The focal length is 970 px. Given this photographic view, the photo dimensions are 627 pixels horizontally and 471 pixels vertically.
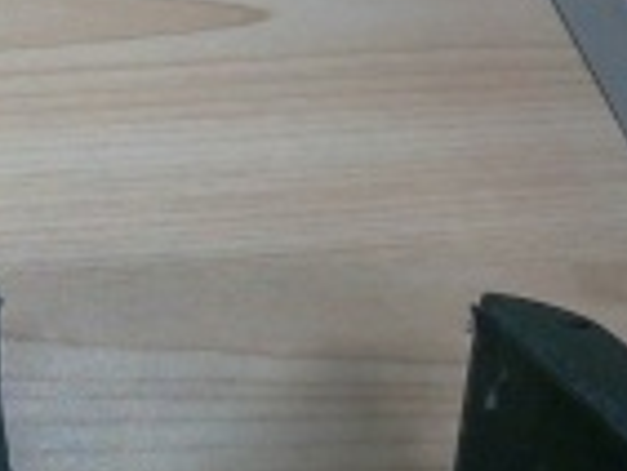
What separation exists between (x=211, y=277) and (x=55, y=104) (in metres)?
0.035

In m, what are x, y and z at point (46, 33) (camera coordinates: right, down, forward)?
(-0.040, -0.030, 0.143)

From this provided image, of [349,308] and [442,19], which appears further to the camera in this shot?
[442,19]

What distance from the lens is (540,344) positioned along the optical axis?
88 mm

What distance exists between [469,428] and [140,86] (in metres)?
0.073

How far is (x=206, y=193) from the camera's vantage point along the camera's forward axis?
0.438ft

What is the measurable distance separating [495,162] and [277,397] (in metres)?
0.056

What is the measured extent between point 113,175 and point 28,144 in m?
0.012

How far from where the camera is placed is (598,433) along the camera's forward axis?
7.7 centimetres

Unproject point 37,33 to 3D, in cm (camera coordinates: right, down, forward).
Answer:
(-4.1, -3.0, 14.3)

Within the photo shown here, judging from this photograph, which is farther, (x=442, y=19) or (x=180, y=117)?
(x=442, y=19)

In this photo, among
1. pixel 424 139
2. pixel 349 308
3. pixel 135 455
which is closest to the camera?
pixel 135 455

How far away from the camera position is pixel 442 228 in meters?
0.142

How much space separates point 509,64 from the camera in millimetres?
167

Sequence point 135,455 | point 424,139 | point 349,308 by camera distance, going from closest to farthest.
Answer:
point 135,455
point 349,308
point 424,139

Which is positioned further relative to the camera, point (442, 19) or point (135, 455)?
point (442, 19)

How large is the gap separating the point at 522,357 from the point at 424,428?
0.037 meters

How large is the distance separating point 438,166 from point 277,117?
0.97 inches

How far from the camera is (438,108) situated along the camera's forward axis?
156 mm

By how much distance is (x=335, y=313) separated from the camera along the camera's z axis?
128mm

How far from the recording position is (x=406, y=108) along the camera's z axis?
0.154 metres

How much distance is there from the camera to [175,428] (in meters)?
0.111

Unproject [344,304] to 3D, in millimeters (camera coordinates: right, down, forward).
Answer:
(4, 9, 129)
